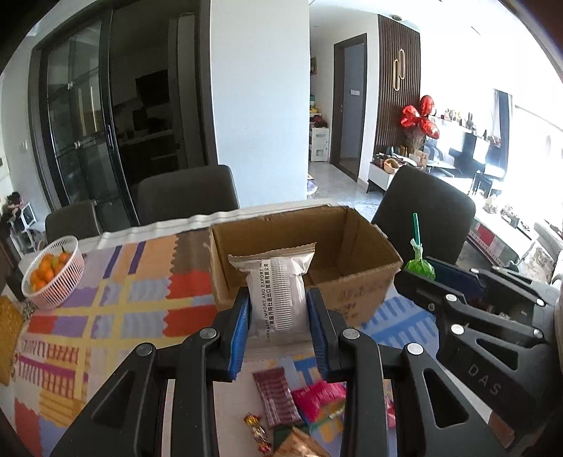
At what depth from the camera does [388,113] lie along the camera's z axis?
1983 mm

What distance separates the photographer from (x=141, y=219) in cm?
68.0

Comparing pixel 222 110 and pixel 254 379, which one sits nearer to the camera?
pixel 254 379

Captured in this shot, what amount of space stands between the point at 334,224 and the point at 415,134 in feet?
8.525

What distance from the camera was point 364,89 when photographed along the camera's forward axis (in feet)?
6.725

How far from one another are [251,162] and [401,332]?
1.284 meters

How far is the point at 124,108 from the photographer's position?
7.739ft

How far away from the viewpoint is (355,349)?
0.070 m

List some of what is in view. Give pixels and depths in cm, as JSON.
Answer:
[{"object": "upright silver snack packet", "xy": [276, 290], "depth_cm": 10.8}, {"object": "patterned cloth", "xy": [116, 309], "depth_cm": 34.6}, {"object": "green lollipop", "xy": [419, 265], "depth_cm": 13.2}, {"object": "open cardboard box", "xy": [355, 292], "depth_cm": 24.8}]

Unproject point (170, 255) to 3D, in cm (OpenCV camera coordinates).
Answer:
(-27.1, 4.1, 49.2)

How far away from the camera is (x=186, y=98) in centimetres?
111.2

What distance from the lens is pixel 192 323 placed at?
0.341 m

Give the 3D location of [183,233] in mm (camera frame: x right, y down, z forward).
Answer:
(-270, -16, 569)

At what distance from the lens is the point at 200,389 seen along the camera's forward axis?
0.168ft

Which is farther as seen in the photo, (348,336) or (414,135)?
(414,135)

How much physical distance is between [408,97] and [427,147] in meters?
0.874

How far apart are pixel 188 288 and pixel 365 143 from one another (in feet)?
8.811

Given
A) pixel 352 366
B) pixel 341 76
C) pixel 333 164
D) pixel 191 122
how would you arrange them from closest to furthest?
pixel 352 366 < pixel 191 122 < pixel 341 76 < pixel 333 164
